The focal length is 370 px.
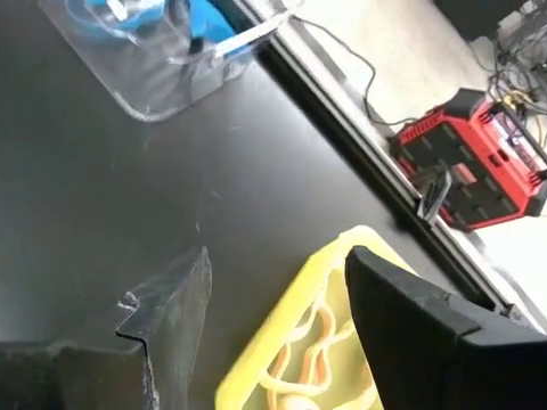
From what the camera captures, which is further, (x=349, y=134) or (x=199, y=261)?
(x=349, y=134)

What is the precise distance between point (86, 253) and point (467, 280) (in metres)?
0.40

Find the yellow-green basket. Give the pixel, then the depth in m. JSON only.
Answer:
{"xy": [313, 330], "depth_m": 0.328}

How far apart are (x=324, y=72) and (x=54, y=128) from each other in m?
1.57

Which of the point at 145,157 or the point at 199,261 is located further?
the point at 145,157

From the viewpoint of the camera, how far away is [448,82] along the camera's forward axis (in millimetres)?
2107

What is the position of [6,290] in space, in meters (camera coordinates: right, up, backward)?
(-0.183, -0.059, -0.240)

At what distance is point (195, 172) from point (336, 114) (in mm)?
174

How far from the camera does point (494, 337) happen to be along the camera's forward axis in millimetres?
61

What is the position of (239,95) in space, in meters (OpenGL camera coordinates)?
(-0.035, 0.112, -0.376)

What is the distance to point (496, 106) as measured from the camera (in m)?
1.43

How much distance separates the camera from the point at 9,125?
27.0cm

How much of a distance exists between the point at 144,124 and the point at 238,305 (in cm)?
17.8

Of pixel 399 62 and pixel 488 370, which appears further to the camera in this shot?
pixel 399 62

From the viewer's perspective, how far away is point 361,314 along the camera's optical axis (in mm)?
95

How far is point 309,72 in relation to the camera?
405 mm

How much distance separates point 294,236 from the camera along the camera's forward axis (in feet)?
1.17

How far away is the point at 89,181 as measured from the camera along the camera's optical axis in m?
0.28
